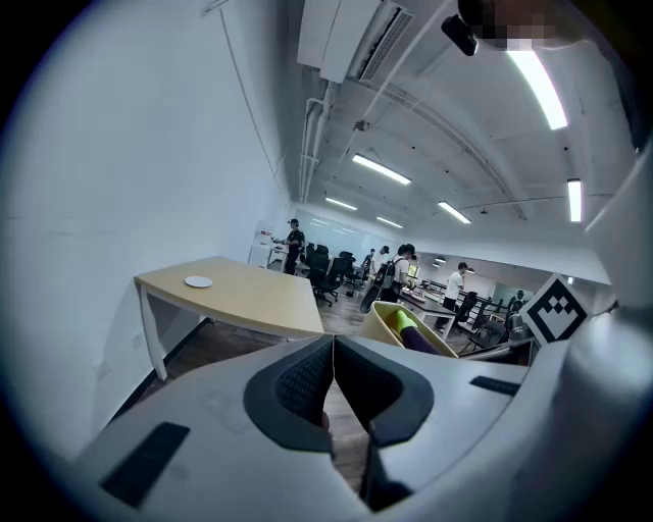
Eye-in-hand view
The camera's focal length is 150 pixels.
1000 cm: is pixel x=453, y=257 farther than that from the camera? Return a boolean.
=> False
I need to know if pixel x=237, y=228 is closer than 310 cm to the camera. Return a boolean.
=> True
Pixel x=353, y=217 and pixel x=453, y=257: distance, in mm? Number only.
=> 3839
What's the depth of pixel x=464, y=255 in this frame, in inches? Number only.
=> 164.1
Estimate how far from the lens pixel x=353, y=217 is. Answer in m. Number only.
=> 5.003
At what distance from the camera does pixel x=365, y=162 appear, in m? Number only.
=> 2.300
